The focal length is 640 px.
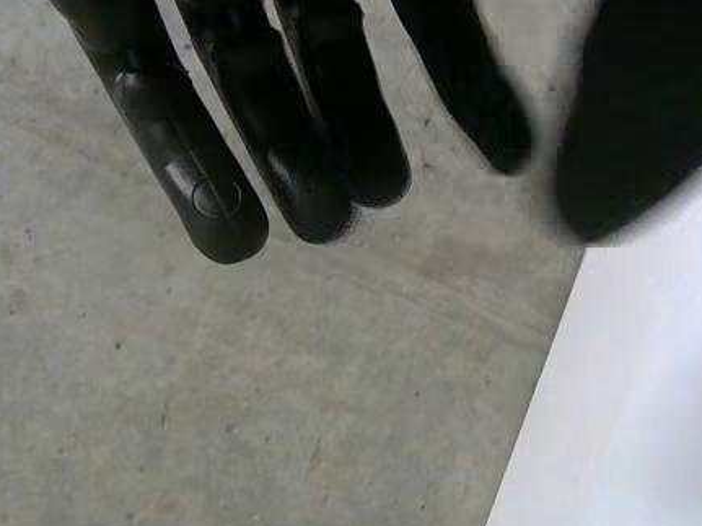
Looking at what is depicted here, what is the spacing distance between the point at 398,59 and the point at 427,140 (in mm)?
79

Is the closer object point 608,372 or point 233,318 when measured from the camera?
point 608,372

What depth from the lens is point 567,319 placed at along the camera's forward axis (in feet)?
1.630

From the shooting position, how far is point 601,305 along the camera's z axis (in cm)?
42.4

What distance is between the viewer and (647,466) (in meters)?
0.275

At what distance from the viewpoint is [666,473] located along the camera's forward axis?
25.6 centimetres

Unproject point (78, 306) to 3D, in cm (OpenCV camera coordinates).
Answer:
(-21.2, 3.4, 51.8)

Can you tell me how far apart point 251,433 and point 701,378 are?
34.1 cm

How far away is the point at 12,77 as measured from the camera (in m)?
0.549

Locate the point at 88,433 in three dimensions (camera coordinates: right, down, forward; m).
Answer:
(-0.198, 0.130, 0.501)

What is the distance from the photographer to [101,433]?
50.1cm

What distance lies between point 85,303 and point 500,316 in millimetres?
331

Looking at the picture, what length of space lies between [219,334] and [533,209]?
0.916ft

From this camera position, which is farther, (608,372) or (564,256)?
(564,256)

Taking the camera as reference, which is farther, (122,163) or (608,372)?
(122,163)

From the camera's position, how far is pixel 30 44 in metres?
0.555

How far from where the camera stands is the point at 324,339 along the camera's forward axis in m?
0.515

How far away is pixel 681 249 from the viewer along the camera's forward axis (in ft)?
1.086

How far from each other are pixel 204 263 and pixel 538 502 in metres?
0.308

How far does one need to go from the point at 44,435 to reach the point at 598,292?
42.5cm

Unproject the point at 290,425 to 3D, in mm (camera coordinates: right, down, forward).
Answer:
(-46, 126, 503)
